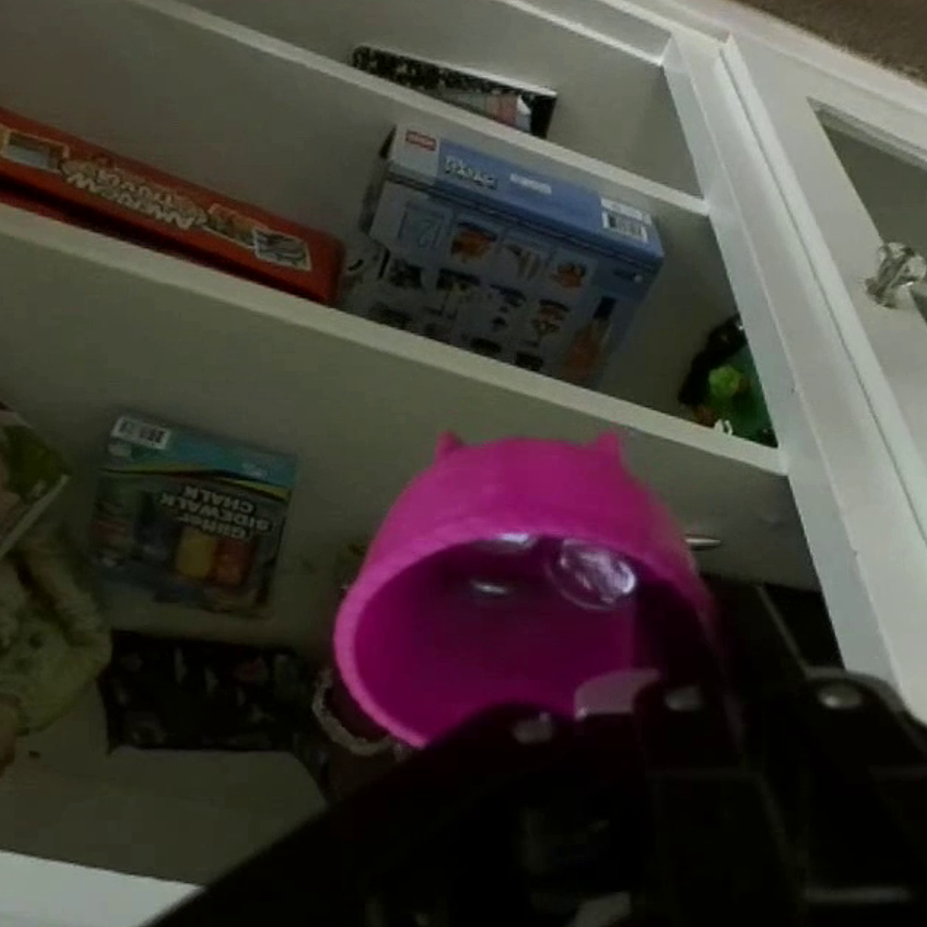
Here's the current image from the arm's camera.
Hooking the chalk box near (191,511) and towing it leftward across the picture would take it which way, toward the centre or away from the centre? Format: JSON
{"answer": "away from the centre"}

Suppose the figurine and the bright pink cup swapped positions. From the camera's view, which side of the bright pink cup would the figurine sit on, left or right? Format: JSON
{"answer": "right"}

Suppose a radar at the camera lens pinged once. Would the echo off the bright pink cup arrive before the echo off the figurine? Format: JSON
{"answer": "yes"}

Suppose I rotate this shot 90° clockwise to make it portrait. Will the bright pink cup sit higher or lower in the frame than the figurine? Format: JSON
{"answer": "lower"}

